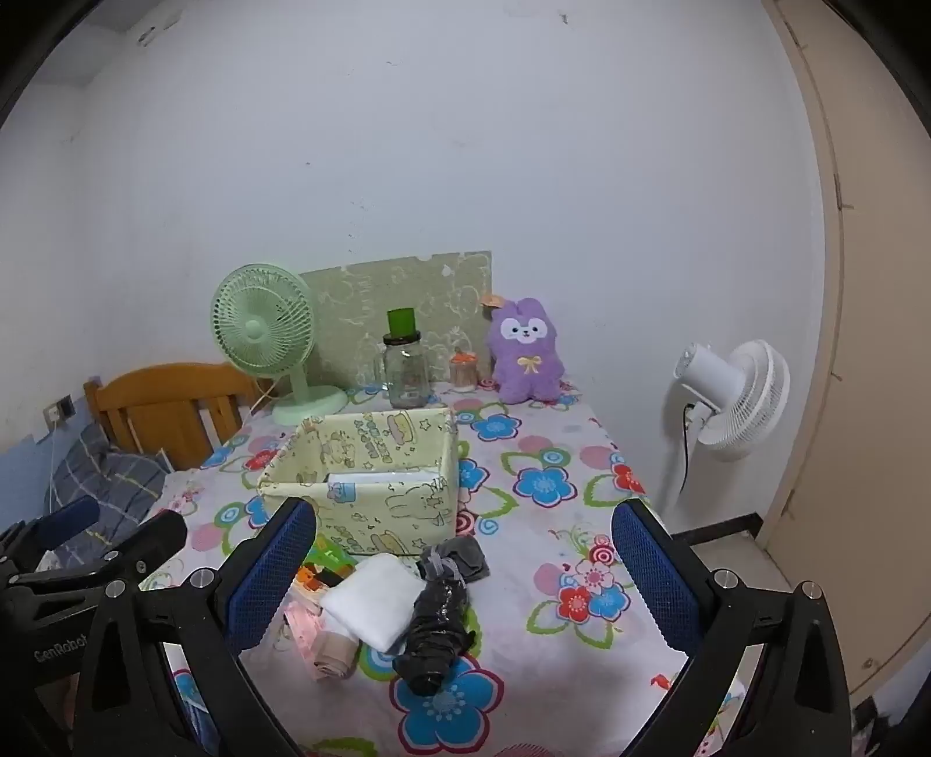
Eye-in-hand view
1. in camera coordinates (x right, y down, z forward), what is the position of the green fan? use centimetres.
-34.3, -15.3, 52.6
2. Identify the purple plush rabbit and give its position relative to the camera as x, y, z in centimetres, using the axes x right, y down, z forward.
11.4, -12.3, 67.5
